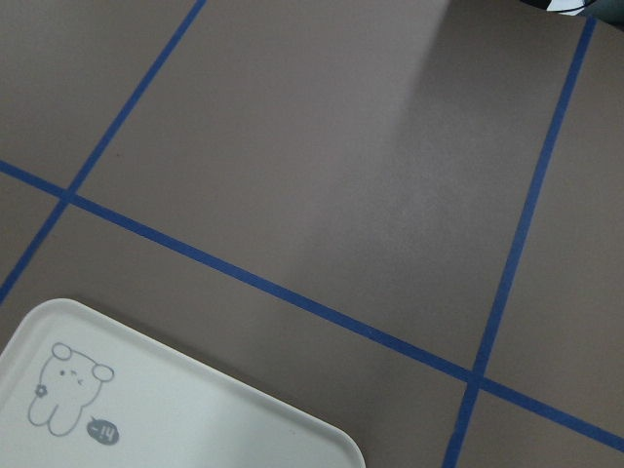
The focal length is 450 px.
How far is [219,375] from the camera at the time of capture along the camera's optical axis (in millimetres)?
369

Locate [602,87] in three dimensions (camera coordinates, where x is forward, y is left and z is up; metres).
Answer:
(0.459, -0.297, 0.149)

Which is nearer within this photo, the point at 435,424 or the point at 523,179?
the point at 435,424

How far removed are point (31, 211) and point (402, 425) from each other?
386 millimetres

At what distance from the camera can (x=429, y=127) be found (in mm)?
448

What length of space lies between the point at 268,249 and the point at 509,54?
328mm

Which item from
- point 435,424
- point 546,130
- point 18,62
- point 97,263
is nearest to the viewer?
point 435,424

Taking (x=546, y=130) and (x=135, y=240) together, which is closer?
(x=135, y=240)

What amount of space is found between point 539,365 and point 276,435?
8.75 inches

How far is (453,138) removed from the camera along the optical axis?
0.443 meters

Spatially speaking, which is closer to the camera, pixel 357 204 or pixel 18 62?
pixel 357 204

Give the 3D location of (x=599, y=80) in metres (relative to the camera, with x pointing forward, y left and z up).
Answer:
(0.462, -0.296, 0.157)

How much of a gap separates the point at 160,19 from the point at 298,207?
0.274 m

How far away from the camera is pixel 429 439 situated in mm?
354

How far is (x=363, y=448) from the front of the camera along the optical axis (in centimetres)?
35.3

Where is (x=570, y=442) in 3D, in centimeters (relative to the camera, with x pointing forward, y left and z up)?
(35.1, -20.3, -16.5)

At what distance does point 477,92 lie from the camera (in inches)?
18.10

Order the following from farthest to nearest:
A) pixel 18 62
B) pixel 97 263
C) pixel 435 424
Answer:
pixel 18 62 → pixel 97 263 → pixel 435 424

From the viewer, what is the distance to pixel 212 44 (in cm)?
48.6

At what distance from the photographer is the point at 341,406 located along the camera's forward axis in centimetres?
36.4

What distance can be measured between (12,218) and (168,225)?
150mm

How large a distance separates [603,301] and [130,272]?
41.5 cm

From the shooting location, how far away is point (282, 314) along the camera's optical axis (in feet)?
1.276
